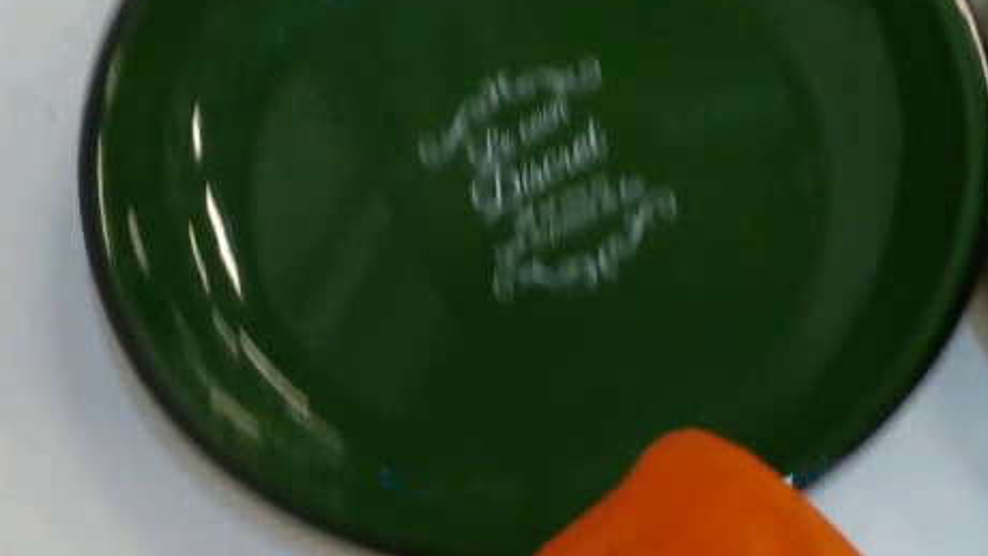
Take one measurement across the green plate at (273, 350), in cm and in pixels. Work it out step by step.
Real size: about 21.5 cm
Edges: (91, 256), (984, 256)
Size in the image = 984 - 91 = 893 px
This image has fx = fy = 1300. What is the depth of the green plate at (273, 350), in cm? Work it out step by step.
Distance from the camera = focal length * real size / size in the image = 1300 * 21.5 / 893 = 31.3 cm
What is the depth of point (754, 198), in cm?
33.9
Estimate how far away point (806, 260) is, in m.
0.33
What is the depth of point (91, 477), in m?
0.34
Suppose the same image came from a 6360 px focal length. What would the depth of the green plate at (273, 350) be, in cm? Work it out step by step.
Distance from the camera = focal length * real size / size in the image = 6360 * 21.5 / 893 = 153.1 cm
